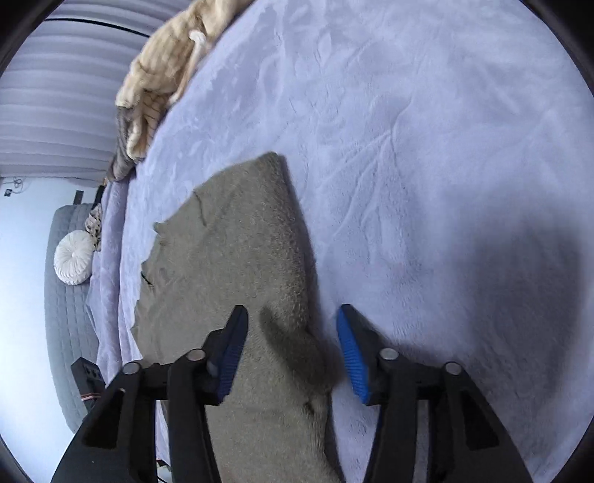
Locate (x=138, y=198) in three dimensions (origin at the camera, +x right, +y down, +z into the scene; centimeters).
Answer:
(-33.7, -11.9, 40.8)

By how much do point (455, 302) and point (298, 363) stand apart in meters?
0.083

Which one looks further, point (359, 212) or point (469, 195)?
point (359, 212)

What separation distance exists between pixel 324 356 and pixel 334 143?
0.367 ft

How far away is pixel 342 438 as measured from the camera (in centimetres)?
9.3

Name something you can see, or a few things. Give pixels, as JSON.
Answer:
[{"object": "round white cushion", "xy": [72, 258]}, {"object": "grey quilted seat", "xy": [62, 334]}]

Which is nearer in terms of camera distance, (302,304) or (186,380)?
(186,380)

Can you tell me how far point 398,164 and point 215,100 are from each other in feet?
0.673

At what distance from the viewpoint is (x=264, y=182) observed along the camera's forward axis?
0.133m

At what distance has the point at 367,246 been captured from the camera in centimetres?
9.9

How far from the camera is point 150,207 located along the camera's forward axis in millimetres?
300

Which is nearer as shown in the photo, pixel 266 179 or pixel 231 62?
pixel 266 179

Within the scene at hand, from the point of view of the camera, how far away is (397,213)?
89 mm

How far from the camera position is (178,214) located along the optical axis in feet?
0.717

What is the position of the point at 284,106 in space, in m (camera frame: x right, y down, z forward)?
(-0.005, -0.098, 0.132)

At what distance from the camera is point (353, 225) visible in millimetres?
104

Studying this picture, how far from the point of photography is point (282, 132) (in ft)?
0.438

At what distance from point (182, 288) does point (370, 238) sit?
0.646ft
